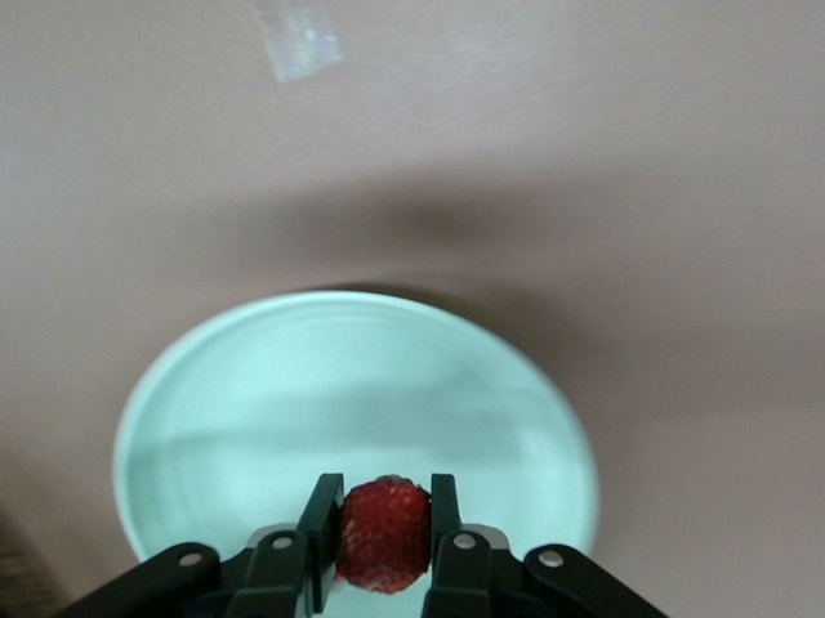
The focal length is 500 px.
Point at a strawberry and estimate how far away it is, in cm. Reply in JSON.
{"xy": [382, 556], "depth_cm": 13.4}
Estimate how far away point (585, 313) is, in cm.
20.4
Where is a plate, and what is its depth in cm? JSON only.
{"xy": [290, 389], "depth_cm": 21.3}
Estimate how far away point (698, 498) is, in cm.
23.0
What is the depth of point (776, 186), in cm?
18.6
